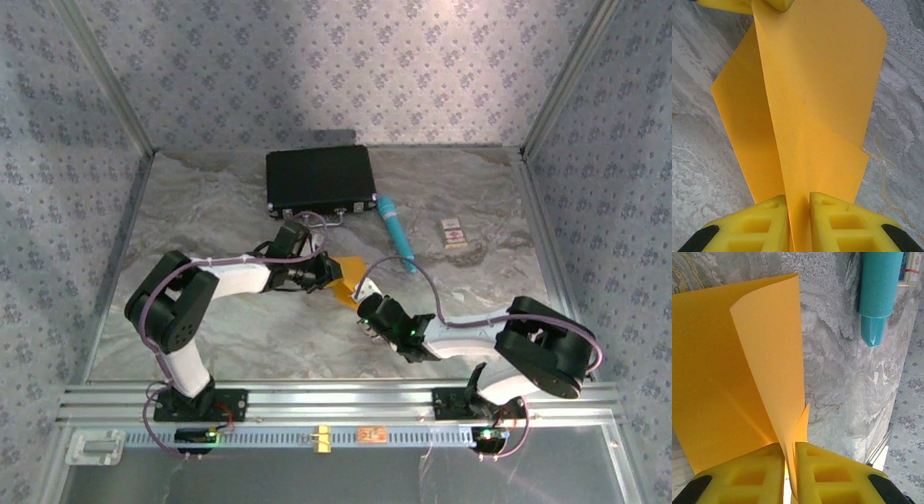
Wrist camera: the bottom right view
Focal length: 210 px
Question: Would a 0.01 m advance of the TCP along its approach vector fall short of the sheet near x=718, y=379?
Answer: yes

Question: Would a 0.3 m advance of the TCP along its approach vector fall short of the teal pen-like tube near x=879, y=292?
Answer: no

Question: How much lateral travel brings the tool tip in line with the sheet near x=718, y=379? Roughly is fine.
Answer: Maybe 3 cm left.

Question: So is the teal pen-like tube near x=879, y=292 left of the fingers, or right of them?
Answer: My answer: right.

